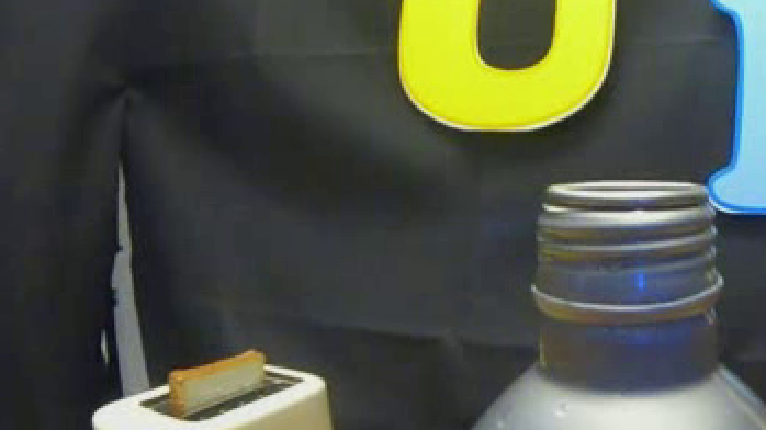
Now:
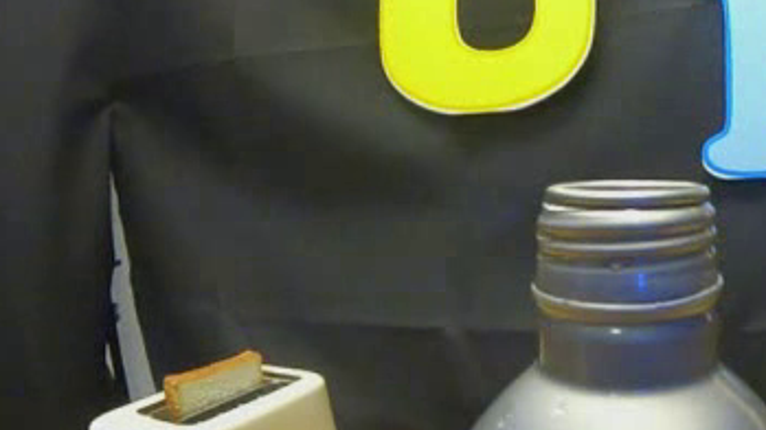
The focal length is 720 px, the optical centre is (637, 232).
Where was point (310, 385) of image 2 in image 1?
[312, 387]
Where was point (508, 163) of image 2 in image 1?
[516, 181]
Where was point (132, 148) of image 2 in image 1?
[143, 137]
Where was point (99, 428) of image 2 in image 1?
[102, 419]
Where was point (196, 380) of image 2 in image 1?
[200, 377]
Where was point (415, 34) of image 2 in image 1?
[434, 47]
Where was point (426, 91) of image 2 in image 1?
[441, 105]
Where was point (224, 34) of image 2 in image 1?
[245, 32]
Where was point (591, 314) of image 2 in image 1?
moved
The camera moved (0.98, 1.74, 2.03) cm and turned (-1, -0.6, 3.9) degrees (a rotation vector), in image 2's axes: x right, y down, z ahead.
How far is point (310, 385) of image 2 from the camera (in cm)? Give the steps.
Same point in image 1: (312, 387)
Lens distortion: too large to triangulate
Estimated depth ≈ 55.8 cm
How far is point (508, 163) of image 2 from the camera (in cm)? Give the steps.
Same point in image 1: (516, 181)
Lens distortion: too large to triangulate
Estimated depth ≈ 72.4 cm
